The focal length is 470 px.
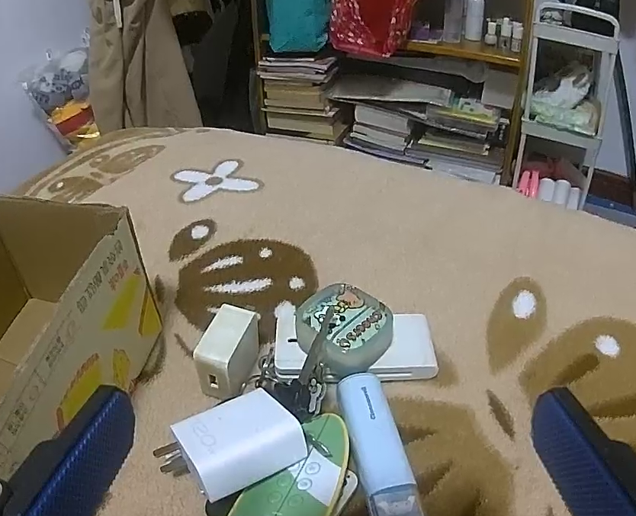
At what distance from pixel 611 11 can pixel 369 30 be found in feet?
1.766

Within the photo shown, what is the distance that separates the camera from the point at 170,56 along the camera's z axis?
113.2cm

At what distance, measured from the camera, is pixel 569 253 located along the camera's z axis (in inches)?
15.78

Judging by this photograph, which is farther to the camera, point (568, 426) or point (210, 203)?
point (210, 203)

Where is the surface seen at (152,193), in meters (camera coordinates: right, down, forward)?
(-0.185, -0.071, 0.499)

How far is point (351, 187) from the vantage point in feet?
1.635

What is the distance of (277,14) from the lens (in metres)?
1.031

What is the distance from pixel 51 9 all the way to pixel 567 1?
4.558 ft

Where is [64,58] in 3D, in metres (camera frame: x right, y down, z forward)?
(-0.745, -0.580, 1.141)

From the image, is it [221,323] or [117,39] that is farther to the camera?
[117,39]

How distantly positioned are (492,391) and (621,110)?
119.4 centimetres

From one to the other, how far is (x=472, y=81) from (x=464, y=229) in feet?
2.601

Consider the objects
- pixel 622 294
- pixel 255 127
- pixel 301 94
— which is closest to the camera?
pixel 622 294

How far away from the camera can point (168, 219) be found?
0.452 metres

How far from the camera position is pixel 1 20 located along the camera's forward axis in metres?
0.969

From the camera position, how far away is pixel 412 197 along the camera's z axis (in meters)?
0.480

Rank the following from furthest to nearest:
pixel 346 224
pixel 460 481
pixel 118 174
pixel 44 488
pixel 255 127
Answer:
pixel 255 127 > pixel 118 174 > pixel 346 224 > pixel 460 481 > pixel 44 488

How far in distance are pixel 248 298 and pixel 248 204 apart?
0.132 m

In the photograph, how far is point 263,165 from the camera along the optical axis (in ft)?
1.771

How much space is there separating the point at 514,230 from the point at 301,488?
321 mm

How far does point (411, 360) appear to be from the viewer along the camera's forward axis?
0.304 meters

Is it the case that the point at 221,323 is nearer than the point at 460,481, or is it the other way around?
the point at 460,481

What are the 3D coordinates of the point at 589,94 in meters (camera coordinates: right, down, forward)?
(0.684, -0.415, 0.993)
